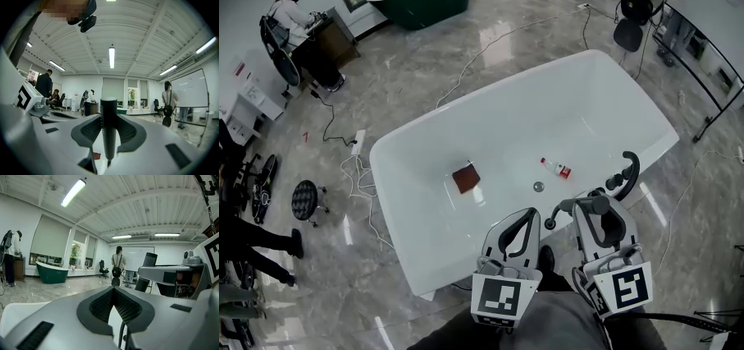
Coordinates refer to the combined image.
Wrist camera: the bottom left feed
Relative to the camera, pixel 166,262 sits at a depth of 2.97 meters.
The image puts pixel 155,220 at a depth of 1.91 meters.
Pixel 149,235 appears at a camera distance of 3.11 meters.
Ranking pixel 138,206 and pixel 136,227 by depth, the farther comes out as pixel 136,227.
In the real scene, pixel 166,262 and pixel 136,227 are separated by 2.67 meters, point to point.
